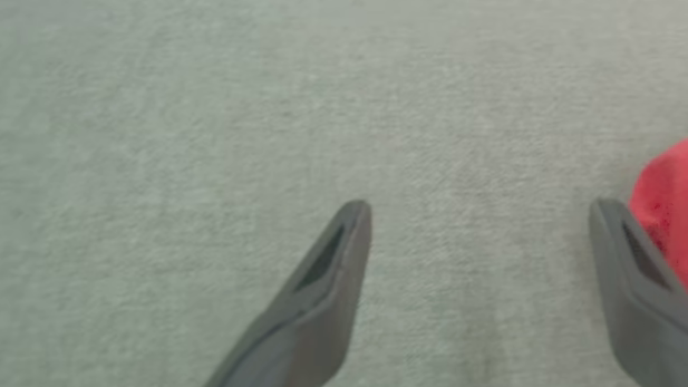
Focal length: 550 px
Depth of the spot at (16, 102) from the viewer?
(a) 103 mm
(b) 212 mm
Answer: b
In this picture, how far from the camera is the spot at (163, 192)?
(a) 91 mm
(b) 45 mm
(c) 187 mm
Answer: c
How far would I have to move to get from the spot at (492, 354) to the spot at (16, 102) in a straight line?
(a) 182 mm
(b) 74 mm
(c) 116 mm
(d) 286 mm
Answer: a
What's the z-distance of the spot at (293, 194) from the camera?
(a) 101 mm
(b) 186 mm
Answer: b
How far does the spot at (7, 271) lie from the point of view of this shot?
(a) 172 mm
(b) 255 mm
Answer: a
